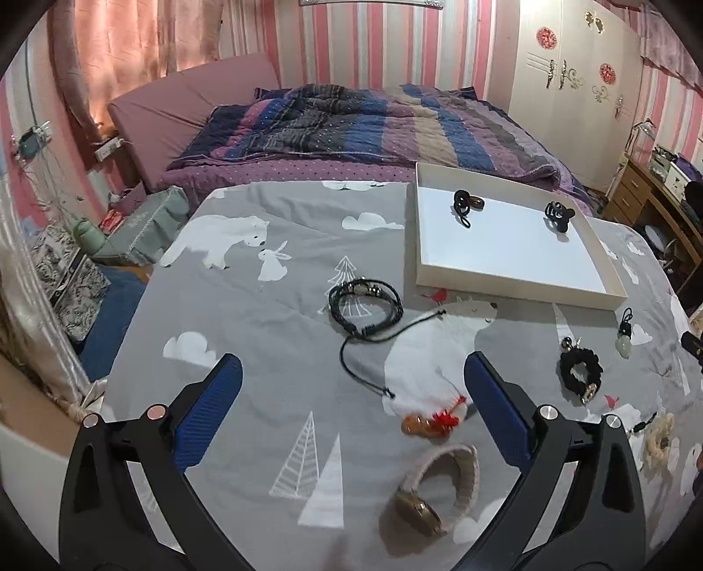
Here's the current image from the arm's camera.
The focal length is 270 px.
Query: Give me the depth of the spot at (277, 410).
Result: 0.204 m
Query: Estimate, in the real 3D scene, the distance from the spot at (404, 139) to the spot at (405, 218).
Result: 0.926 m
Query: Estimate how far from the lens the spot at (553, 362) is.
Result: 0.221 m
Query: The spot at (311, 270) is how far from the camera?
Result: 0.303 m
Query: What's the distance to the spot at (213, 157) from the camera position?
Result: 1.095 m
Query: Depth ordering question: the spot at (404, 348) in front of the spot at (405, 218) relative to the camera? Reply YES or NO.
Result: YES
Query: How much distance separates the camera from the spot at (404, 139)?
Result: 1.091 m
